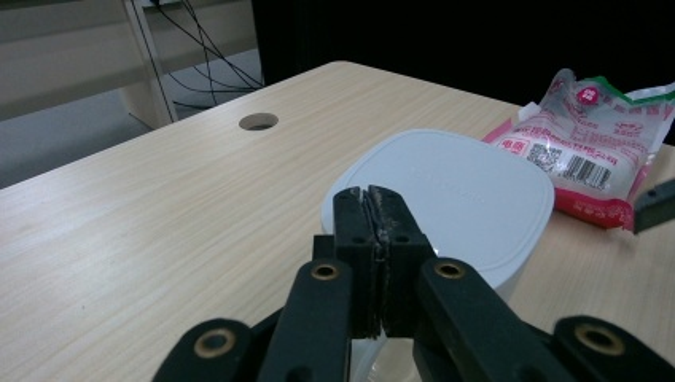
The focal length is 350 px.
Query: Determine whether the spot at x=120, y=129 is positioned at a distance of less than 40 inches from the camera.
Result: No
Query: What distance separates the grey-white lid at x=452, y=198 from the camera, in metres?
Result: Approx. 0.136 metres
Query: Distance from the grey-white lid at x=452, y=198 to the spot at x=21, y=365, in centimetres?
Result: Approx. 25.8 centimetres
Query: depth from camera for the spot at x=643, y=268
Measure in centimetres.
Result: Approx. 24.6 centimetres
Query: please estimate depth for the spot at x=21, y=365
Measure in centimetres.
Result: Approx. 20.0 centimetres
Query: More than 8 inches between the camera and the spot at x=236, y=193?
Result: Yes
